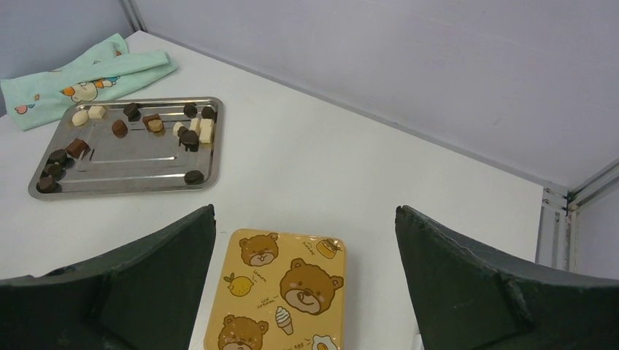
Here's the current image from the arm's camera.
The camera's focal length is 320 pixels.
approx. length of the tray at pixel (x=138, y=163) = 0.35 meters
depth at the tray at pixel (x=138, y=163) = 0.64 meters
